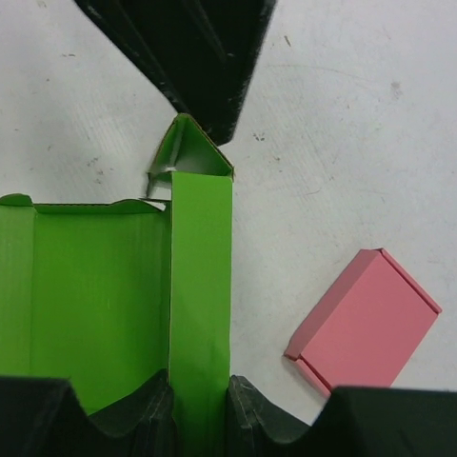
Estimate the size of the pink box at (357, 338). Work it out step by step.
Physical size ≈ 12.5 cm
Edge pixels: (318, 388), (408, 275)
Size in the image = √((408 - 318)² + (388 - 275)²) = 144 px
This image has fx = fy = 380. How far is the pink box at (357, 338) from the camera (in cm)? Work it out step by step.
Distance from the camera = focal length × physical size / size in the image = 380 × 12.5 / 144 = 33.0 cm
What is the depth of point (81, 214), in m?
0.176
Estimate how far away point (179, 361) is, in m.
0.109
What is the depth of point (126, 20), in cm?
10.4
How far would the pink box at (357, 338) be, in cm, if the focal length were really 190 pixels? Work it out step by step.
Distance from the camera = focal length × physical size / size in the image = 190 × 12.5 / 144 = 16.5 cm
